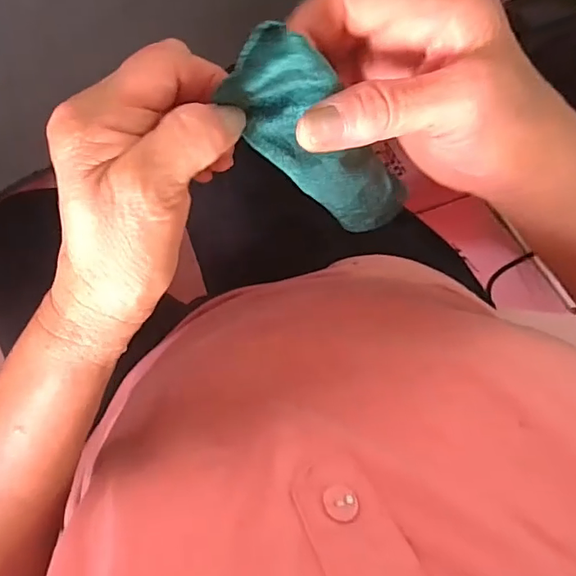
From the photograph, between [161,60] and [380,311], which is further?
[380,311]

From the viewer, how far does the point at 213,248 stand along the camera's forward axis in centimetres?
54.5

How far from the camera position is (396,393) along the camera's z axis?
24.7 cm

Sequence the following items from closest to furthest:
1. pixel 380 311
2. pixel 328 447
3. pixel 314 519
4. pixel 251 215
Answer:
pixel 314 519 → pixel 328 447 → pixel 380 311 → pixel 251 215

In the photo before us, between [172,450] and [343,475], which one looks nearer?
[343,475]

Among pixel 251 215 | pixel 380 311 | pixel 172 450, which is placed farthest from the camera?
pixel 251 215

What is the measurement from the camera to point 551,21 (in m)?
0.597

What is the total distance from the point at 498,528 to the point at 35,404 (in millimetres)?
178

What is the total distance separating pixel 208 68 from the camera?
0.637 ft

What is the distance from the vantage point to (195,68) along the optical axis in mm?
190

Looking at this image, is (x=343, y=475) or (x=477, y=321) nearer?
(x=343, y=475)

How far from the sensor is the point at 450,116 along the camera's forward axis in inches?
7.89

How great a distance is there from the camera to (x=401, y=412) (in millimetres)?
238

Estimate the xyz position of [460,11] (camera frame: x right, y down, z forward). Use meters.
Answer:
(0.062, -0.105, 0.195)

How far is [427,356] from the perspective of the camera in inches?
10.40

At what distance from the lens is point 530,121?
8.33 inches

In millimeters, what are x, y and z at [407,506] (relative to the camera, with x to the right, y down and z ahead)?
(39, 77, 210)

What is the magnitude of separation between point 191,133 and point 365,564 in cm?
16.2

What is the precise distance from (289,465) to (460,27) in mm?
188

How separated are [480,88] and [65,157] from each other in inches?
6.00

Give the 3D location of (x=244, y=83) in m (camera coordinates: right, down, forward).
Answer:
(-0.018, -0.081, 0.191)

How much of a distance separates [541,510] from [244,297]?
0.268m

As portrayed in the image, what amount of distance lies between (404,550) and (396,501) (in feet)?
0.055
